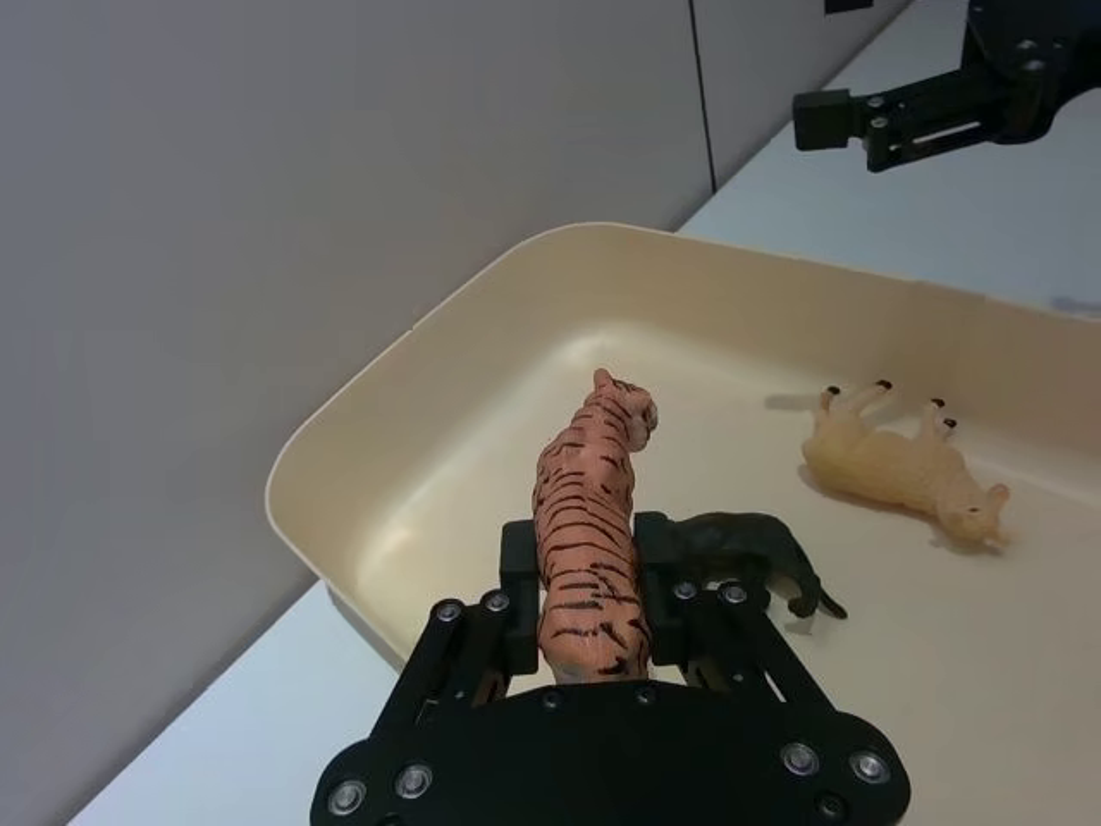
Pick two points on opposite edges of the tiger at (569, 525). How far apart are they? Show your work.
Physical span ~ 2.3 cm
Opposite edges: (535, 524), (631, 527)
Span in the image = sqrt((631 - 535)**2 + (527 - 524)**2) = 96 px
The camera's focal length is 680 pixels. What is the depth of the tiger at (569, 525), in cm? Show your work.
Distance = focal length * physical span / span in the image = 680 * 2.3 / 96 = 16.3 cm
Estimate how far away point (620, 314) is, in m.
0.424
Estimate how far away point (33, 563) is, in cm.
25.2
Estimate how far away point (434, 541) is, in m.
0.331
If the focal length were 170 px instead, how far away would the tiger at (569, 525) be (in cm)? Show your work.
Distance = focal length * physical span / span in the image = 170 * 2.3 / 96 = 4.1 cm
